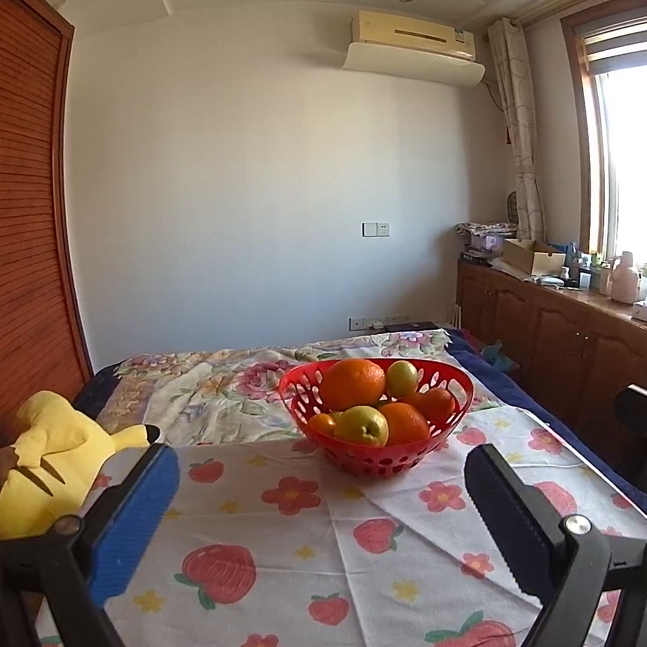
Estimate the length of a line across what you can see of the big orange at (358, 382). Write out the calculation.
Actual size ≈ 9.1 cm
Edges: (319, 388), (385, 379)
Size in the image = sqrt((385 - 319)^2 + (388 - 379)^2) = 67 px
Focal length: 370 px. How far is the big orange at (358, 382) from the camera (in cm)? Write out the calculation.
Depth = focal length * actual size / size in the image = 370 * 9.1 / 67 = 50.3 cm
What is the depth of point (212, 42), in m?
1.54
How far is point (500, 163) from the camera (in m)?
2.11
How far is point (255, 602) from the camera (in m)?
0.27
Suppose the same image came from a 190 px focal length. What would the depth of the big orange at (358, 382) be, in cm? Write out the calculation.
Depth = focal length * actual size / size in the image = 190 * 9.1 / 67 = 25.8 cm
